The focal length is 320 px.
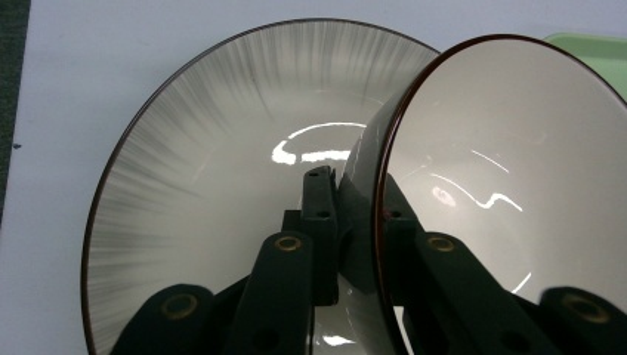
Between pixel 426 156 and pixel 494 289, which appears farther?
pixel 426 156

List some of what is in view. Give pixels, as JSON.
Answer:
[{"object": "plate", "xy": [222, 170]}]

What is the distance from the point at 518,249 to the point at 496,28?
0.217 meters

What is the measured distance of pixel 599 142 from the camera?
160 millimetres

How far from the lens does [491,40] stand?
11.4 cm

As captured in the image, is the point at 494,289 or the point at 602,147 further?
the point at 602,147

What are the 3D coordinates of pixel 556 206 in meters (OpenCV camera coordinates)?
(0.136, 0.016, 0.178)

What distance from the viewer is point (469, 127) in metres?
0.174

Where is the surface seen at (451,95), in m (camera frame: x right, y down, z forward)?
(0.065, -0.039, 0.151)

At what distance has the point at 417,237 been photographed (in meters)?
0.078

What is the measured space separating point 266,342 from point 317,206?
0.043 m

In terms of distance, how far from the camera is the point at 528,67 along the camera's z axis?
0.448ft

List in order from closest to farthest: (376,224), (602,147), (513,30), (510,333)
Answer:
(510,333) < (376,224) < (602,147) < (513,30)

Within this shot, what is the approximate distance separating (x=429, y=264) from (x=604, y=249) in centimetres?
15.8

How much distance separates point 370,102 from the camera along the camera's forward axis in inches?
9.00

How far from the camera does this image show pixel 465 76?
0.450 ft

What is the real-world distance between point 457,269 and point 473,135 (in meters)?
0.132

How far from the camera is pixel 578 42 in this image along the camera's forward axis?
295mm
